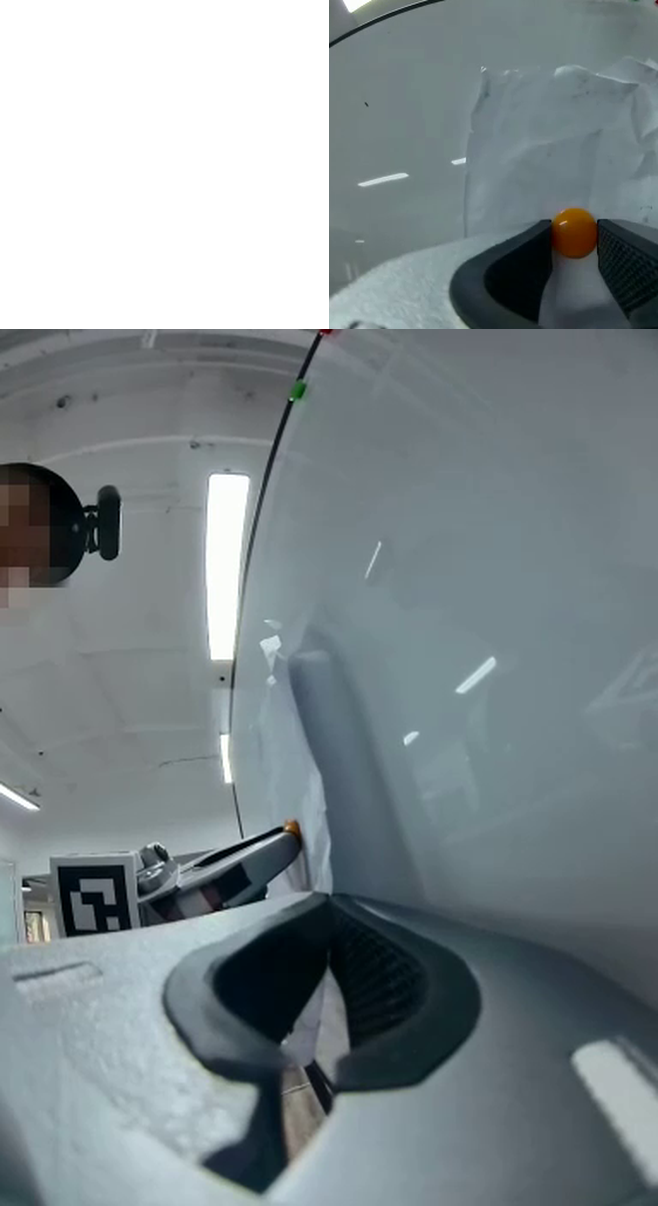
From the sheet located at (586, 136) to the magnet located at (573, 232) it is 3.0 inches.
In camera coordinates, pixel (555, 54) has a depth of 7.1 inches.
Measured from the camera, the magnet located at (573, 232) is 3.8 inches away.
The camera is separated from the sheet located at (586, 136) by 4.9 inches.
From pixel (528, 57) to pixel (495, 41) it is 2.4 inches.
